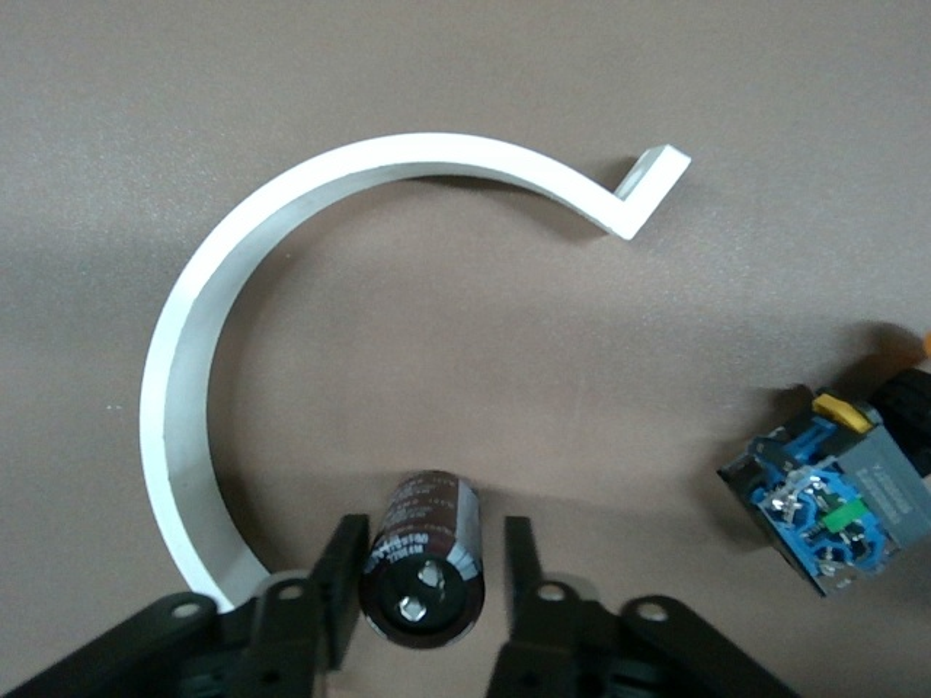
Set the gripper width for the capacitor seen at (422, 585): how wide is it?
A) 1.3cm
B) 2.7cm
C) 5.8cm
B
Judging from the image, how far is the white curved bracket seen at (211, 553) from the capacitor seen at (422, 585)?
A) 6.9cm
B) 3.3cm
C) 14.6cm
A
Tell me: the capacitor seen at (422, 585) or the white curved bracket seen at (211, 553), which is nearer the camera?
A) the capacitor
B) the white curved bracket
A
